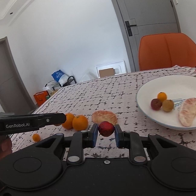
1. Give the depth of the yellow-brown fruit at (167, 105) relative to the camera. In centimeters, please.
20.1
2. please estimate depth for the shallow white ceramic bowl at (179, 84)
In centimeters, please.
25.0
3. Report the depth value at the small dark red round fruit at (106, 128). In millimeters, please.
124
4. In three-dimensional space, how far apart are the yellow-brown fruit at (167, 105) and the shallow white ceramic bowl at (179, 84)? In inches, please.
4.2
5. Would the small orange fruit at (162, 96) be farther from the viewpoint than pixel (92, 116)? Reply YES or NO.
NO
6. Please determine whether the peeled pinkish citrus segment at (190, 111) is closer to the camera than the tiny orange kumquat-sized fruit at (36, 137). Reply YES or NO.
YES
